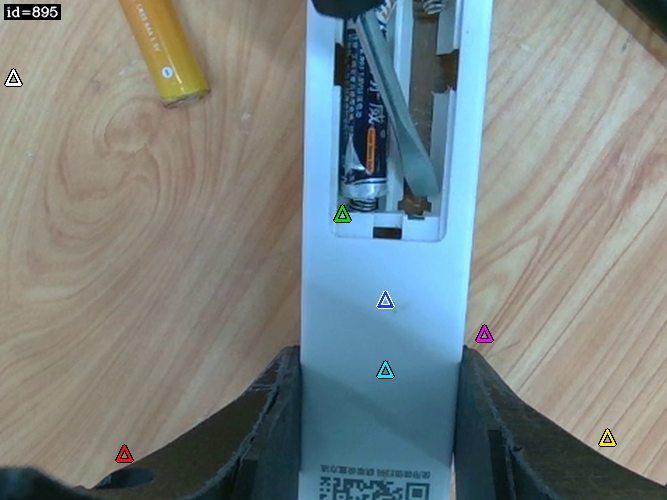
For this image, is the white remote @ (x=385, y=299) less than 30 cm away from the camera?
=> yes
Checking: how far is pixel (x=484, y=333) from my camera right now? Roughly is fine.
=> 15 cm
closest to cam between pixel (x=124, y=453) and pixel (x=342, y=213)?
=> pixel (x=342, y=213)
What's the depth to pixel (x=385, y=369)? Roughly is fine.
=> 13 cm
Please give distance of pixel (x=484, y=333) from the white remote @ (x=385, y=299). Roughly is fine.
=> 4 cm
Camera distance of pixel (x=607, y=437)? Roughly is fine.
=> 15 cm
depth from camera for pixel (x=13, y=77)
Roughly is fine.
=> 14 cm
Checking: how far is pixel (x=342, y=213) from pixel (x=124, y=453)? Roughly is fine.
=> 9 cm
